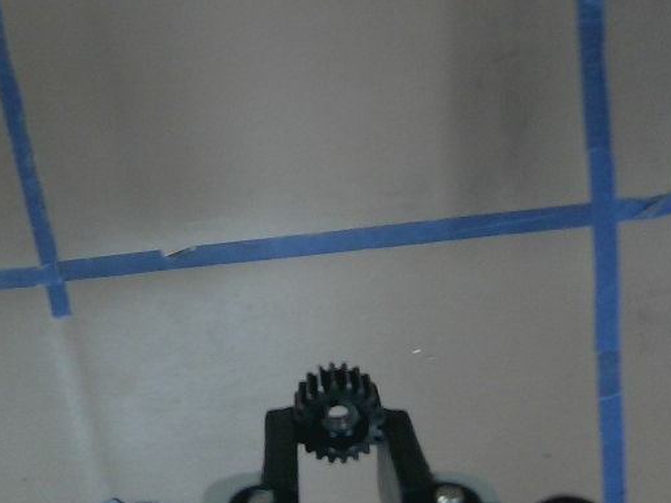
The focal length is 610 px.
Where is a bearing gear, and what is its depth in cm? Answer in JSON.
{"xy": [339, 415], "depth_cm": 15.4}
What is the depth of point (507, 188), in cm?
25.5
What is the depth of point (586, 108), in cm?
24.5
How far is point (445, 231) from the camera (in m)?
0.263
